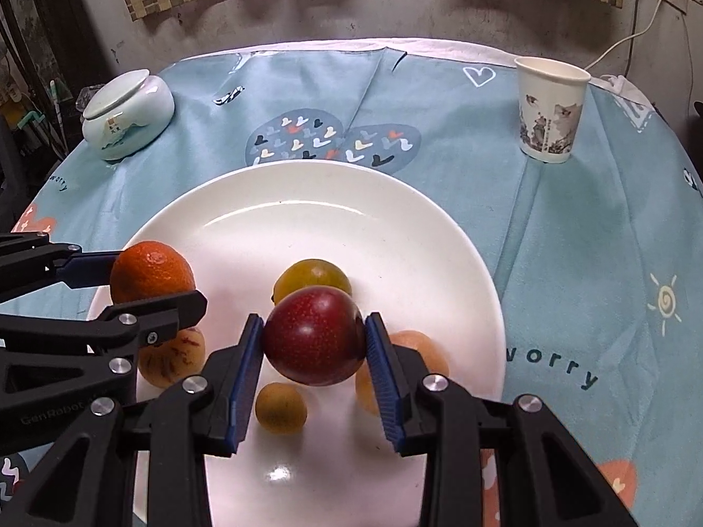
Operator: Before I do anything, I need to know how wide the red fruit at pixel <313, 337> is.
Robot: approximately 3.6 cm
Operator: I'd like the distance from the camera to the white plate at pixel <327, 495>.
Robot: approximately 12.3 cm
